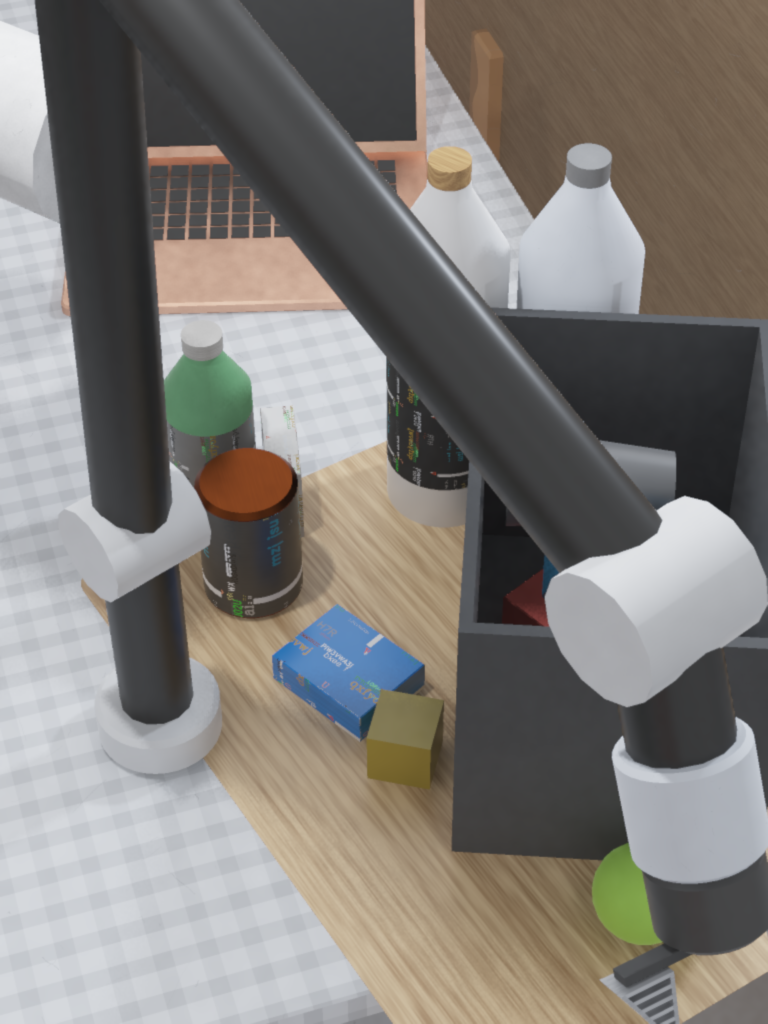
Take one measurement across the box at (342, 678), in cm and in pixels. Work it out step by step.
Actual span: about 7.1 cm
Edges: (319, 710), (377, 632)
Apparent span = sqrt((377 - 319)^2 + (710 - 632)^2) = 97 px
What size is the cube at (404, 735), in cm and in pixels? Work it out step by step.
Actual span: about 6.1 cm
Edges: (396, 783), (412, 695)
Apparent span = sqrt((412 - 396)^2 + (783 - 695)^2) = 89 px
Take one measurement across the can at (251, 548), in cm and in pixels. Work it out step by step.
Actual span: about 12.6 cm
Edges: (242, 448), (258, 617)
Apparent span = sqrt((258 - 242)^2 + (617 - 448)^2) = 170 px
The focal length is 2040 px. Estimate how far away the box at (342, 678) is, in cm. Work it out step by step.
Distance from the camera = focal length * actual span / apparent span = 2040 * 7.1 / 97 = 149.3 cm
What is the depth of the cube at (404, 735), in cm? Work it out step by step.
Distance from the camera = focal length * actual span / apparent span = 2040 * 6.1 / 89 = 139.8 cm
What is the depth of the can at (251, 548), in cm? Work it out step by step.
Distance from the camera = focal length * actual span / apparent span = 2040 * 12.6 / 170 = 151.2 cm
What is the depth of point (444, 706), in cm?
144.2
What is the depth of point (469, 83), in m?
2.74
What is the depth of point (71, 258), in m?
1.10
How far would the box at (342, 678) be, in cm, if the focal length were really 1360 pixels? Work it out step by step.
Distance from the camera = focal length * actual span / apparent span = 1360 * 7.1 / 97 = 99.5 cm
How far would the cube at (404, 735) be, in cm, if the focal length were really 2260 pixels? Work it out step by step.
Distance from the camera = focal length * actual span / apparent span = 2260 * 6.1 / 89 = 154.9 cm
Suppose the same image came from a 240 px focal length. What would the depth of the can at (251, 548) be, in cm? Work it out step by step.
Distance from the camera = focal length * actual span / apparent span = 240 * 12.6 / 170 = 17.8 cm
